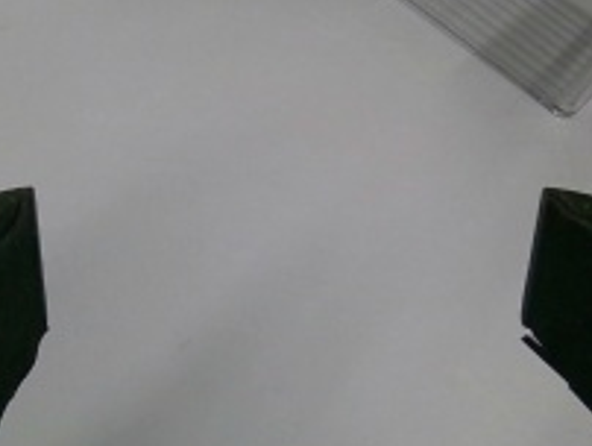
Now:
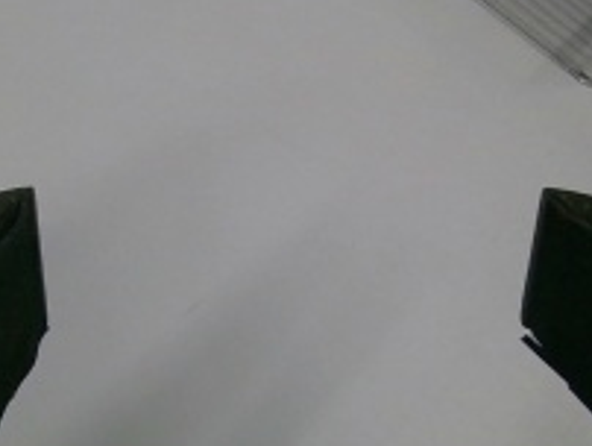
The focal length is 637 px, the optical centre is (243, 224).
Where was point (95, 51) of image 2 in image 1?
[90, 96]
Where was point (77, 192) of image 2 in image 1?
[74, 230]
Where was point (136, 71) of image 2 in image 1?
[129, 114]
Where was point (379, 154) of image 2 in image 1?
[360, 187]
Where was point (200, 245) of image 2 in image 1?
[190, 278]
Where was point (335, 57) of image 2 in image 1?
[318, 96]
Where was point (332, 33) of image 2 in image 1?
[315, 73]
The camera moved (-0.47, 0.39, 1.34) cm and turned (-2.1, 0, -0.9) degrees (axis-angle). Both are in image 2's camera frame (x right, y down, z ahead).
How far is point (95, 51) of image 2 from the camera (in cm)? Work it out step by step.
In image 1: (90, 96)
Lens distortion: small
With the camera's turn undone = (90, 96) rotated by (2.1, 0, 0.9) degrees = (91, 69)
Shift in y = 69 − 51 = 18 px
Pixels from centre = 69 − 224 = -155 px
Depth = (focal length × move down − pixels from centre × move ahead) ÷ shift = (637 × 0.39 − (-155) × 1.34) ÷ 18 = (248.43 − (-207.7)) ÷ 18 = 456.13 ÷ 18 = 25.3 cm
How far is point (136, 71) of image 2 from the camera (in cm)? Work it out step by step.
In image 1: (129, 114)
Lens distortion: small
With the camera's turn undone = (129, 114) rotated by (2.1, 0, 0.9) degrees = (130, 88)
Shift in y = 88 − 71 = 17 px
Pixels from centre = 88 − 224 = -136 px
Depth = (focal length × move down − pixels from centre × move ahead) ÷ shift = (637 × 0.39 − (-136) × 1.34) ÷ 17 = (248.43 − (-182.24)) ÷ 17 = 430.67 ÷ 17 = 25.3 cm
